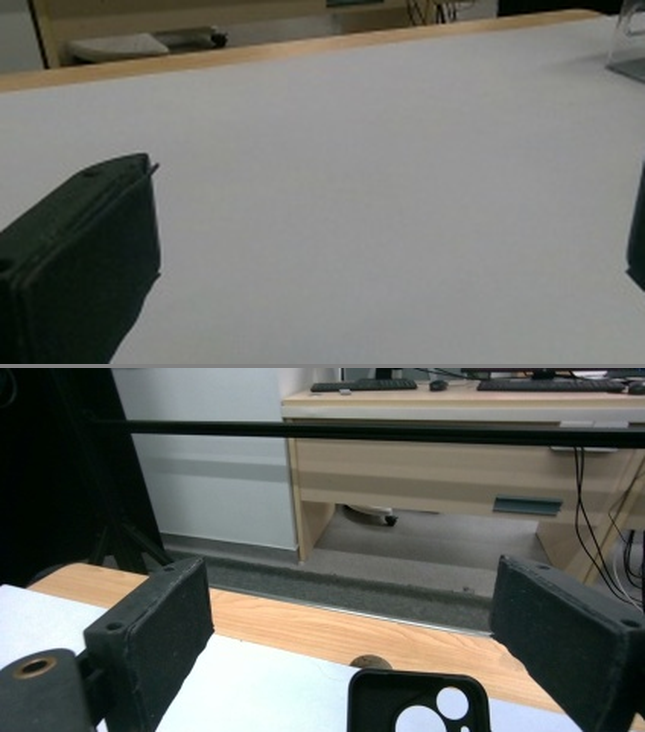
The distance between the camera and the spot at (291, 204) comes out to 287 millimeters.
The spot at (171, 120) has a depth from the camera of 364 millimeters.
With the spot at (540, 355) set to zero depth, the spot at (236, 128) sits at 151 millimeters.
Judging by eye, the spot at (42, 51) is 1313 millimeters from the camera.
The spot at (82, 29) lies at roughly 1354 millimeters from the camera.
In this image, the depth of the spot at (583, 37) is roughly 555 millimeters.
